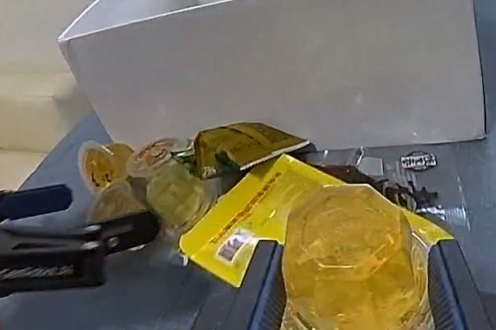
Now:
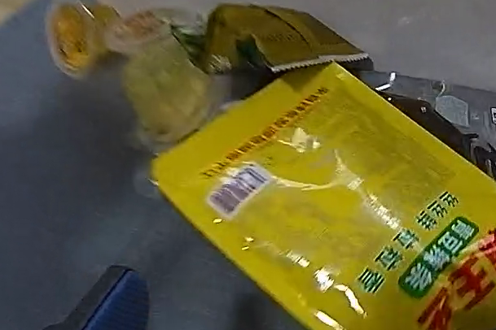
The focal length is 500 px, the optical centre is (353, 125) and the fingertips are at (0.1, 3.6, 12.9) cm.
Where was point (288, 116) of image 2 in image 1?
[258, 196]
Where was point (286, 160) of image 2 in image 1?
[260, 222]
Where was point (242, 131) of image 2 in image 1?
[230, 211]
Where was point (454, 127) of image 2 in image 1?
[371, 178]
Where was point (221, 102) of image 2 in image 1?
[215, 196]
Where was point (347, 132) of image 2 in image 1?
[295, 198]
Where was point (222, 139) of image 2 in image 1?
[219, 219]
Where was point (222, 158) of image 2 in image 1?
[221, 230]
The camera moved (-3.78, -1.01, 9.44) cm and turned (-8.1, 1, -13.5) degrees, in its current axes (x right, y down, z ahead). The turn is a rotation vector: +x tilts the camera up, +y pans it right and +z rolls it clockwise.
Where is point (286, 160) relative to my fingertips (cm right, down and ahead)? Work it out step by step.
Same point in image 1: (260, 222)
Lens distortion: too large to triangulate
Depth by eye ≈ 16.8 cm
Right of the camera = (x − centre x) × depth ÷ focal length = (286 − 353) × 16.8 ÷ 500 = -2.3 cm
Down from the camera = (y − centre y) × depth ÷ focal length = (160 − 125) × 16.8 ÷ 500 = 1.2 cm
Offset = (right, down, depth) − fingertips = (-2.3, 1.2, 16.8) − (0.1, 3.6, 12.9) = (-2.4, -2.4, 3.9) cm
If I closed now, would that point be between the fingertips? no
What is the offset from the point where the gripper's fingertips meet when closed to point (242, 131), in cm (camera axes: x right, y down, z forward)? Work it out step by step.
Same point in image 1: (230, 211)
Lens distortion: too large to triangulate
Depth by eye ≈ 17.7 cm
Right of the camera = (x − centre x) × depth ÷ focal length = (242 − 353) × 17.7 ÷ 500 = -3.9 cm
Down from the camera = (y − centre y) × depth ÷ focal length = (131 − 125) × 17.7 ÷ 500 = 0.2 cm
Offset = (right, down, depth) − fingertips = (-3.9, 0.2, 17.7) − (0.1, 3.6, 12.9) = (-4.0, -3.4, 4.8) cm
If I closed now, would that point be between the fingertips? no
